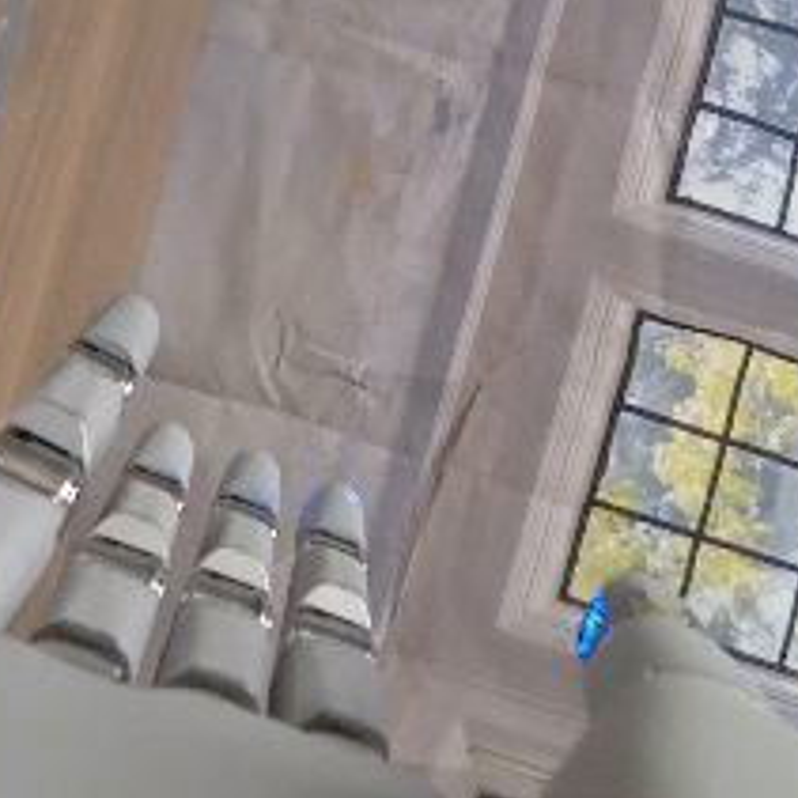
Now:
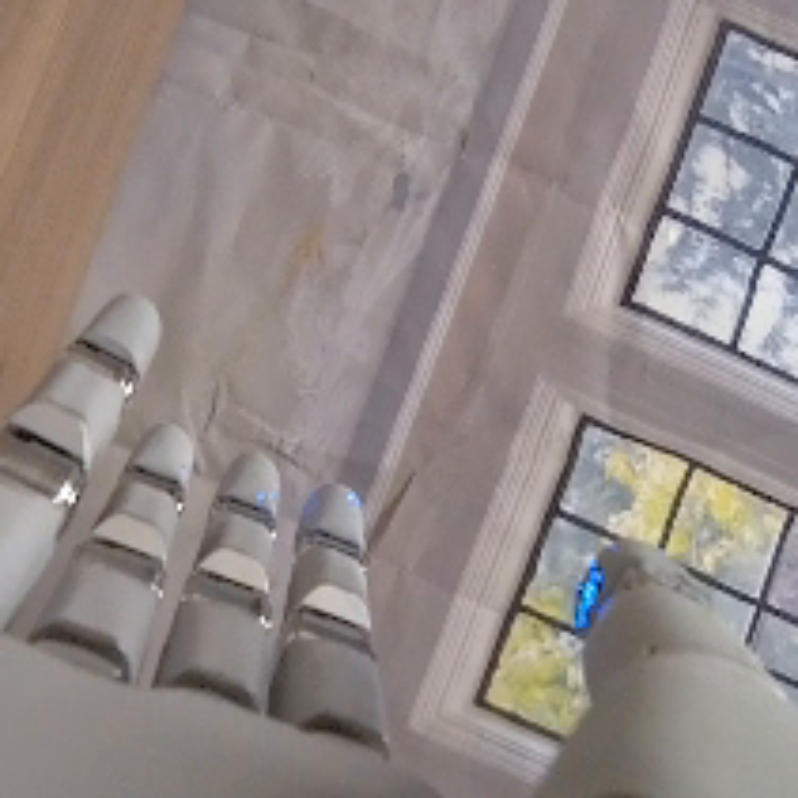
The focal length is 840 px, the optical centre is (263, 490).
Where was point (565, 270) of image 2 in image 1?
[608, 172]
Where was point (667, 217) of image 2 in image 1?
[704, 111]
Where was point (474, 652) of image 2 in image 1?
[554, 549]
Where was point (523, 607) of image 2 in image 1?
[598, 501]
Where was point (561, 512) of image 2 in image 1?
[627, 406]
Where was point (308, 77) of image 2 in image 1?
[342, 19]
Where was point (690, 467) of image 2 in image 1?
[747, 349]
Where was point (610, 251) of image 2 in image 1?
[651, 149]
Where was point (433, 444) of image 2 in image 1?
[495, 354]
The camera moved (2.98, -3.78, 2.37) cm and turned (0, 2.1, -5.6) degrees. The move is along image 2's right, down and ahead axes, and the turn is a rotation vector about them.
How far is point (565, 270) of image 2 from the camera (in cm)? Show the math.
Match in image 1: (608, 172)
Lens distortion: small, but non-square pixels can throw off triangulation
Depth ≈ 49.8 cm
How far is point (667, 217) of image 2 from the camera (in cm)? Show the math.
Match in image 1: (704, 111)
Lens distortion: small, but non-square pixels can throw off triangulation
Depth ≈ 50.2 cm
